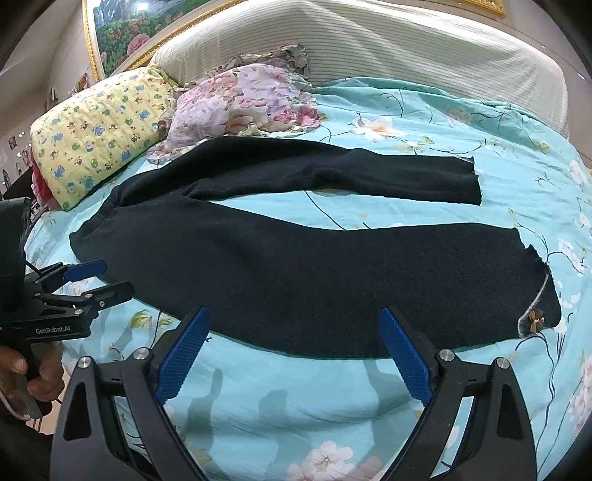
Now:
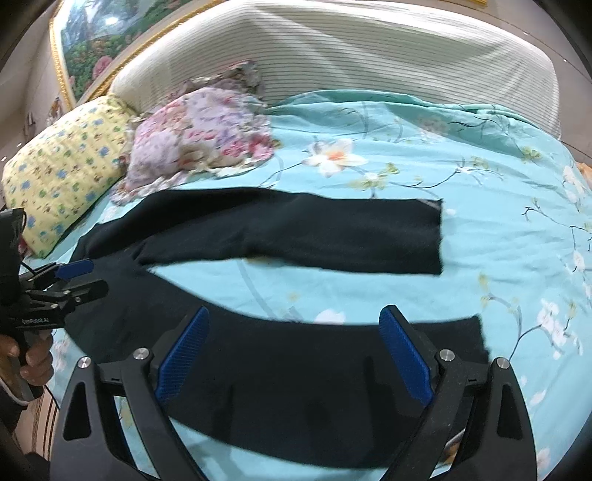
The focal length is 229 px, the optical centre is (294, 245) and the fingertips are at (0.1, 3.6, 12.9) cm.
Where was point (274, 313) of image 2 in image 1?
[347, 226]
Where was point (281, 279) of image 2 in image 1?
[350, 203]
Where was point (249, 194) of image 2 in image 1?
[307, 147]
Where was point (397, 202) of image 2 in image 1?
[438, 158]
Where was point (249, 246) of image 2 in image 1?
[319, 176]
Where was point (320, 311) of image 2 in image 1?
[390, 224]
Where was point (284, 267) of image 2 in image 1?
[350, 195]
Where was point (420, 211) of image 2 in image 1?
[457, 163]
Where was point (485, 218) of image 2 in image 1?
[506, 178]
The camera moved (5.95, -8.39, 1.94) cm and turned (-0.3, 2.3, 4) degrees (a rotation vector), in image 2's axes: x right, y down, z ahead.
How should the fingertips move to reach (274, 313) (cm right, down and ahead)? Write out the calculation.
In image 1: (347, 226)
Lens distortion: small
Without the rotation = (347, 226) rotated by (0.3, -2.3, -4) degrees = (336, 222)
Disparity in y = 222 − 313 = -91 px
Pixels from centre = 222 − 245 = -23 px
Depth = (focal length × move down − pixels from centre × move ahead) / disparity = (229 × (-8.39) − (-23) × 1.94) / (-91) = (-1921.31 − (-44.62)) / (-91) = -1876.69 / (-91) = 20.6 cm
Right of the camera ≈ -1.9 cm
Down from the camera ≈ 6.3 cm
From the fingertips = (right, down, depth) − fingertips = (-1.9, 6.3, 20.6) − (0.1, 3.6, 12.9) = (-2.0, 2.7, 7.7) cm
Between the fingers? no
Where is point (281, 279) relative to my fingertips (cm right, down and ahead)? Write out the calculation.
In image 1: (350, 203)
Lens distortion: small
Without the rotation = (350, 203) rotated by (0.3, -2.3, -4) degrees = (337, 199)
Disparity in y = 199 − 279 = -80 px
Pixels from centre = 199 − 245 = -46 px
Depth = (focal length × move down − pixels from centre × move ahead) / disparity = (229 × (-8.39) − (-46) × 1.94) / (-80) = (-1921.31 − (-89.24)) / (-80) = -1832.07 / (-80) = 22.9 cm
Right of the camera = (x − centre x) × depth / focal length = (281 − 294) × 22.9 / 229 = -1.3 cm
Down from the camera = (y − centre y) × depth / focal length = (279 − 245) × 22.9 / 229 = 3.4 cm
From the fingertips = (right, down, depth) − fingertips = (-1.3, 3.4, 22.9) − (0.1, 3.6, 12.9) = (-1.4, -0.2, 10.0) cm
Between the fingers? no
